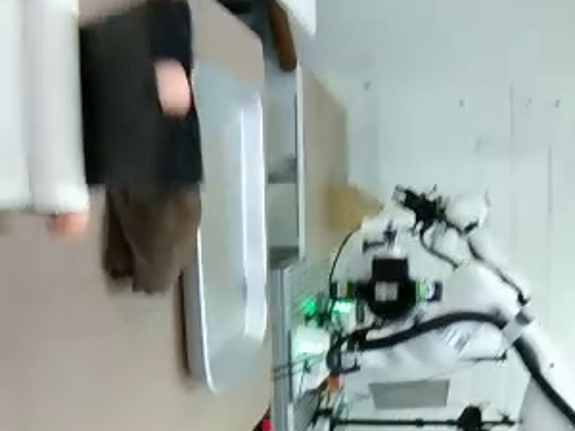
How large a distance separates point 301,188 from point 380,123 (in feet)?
6.949

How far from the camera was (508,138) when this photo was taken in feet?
13.219

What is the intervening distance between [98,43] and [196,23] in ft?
1.701

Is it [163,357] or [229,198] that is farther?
[229,198]

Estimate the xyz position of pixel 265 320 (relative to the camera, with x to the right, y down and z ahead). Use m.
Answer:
(-0.032, 0.157, 1.026)

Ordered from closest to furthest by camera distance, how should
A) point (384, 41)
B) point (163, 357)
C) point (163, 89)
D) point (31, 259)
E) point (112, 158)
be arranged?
1. point (163, 89)
2. point (112, 158)
3. point (31, 259)
4. point (163, 357)
5. point (384, 41)

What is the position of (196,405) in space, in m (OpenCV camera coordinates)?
(-0.105, 0.219, 0.776)

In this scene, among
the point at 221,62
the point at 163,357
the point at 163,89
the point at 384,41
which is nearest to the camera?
the point at 163,89

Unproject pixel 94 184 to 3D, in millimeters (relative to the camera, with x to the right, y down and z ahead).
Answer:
(-93, -16, 328)

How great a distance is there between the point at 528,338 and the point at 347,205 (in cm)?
204.2

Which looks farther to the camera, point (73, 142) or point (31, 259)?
point (31, 259)

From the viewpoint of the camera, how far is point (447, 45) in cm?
410.8

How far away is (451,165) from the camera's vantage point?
414.4 centimetres

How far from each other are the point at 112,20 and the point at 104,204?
27.8 cm

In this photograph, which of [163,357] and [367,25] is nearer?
[163,357]

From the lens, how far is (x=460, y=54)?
161.03 inches

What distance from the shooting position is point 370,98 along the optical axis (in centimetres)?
426.3

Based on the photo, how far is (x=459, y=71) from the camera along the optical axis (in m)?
4.099

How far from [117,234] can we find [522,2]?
3.957m

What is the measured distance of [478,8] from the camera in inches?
158.96

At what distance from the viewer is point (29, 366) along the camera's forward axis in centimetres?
43.5

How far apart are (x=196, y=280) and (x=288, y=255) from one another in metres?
1.806

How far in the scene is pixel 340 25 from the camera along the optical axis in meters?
4.282
